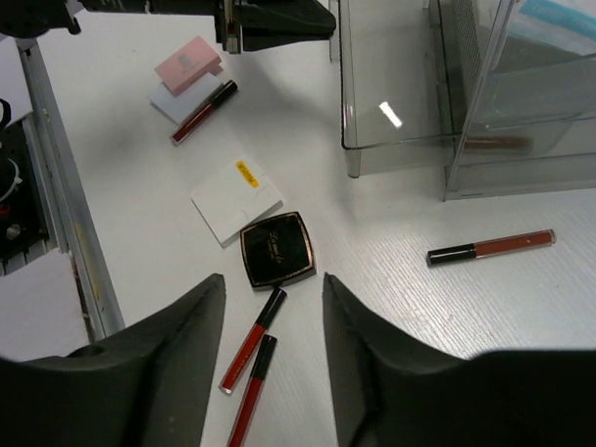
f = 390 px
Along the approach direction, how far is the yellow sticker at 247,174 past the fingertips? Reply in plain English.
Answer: Looks like 233mm.
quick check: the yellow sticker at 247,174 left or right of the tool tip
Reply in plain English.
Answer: left
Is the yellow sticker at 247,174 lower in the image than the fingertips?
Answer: No.
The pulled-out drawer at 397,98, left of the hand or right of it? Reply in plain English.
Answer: Confirmed: right.
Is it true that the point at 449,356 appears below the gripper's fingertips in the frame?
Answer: Yes.
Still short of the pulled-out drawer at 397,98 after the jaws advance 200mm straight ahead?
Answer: yes
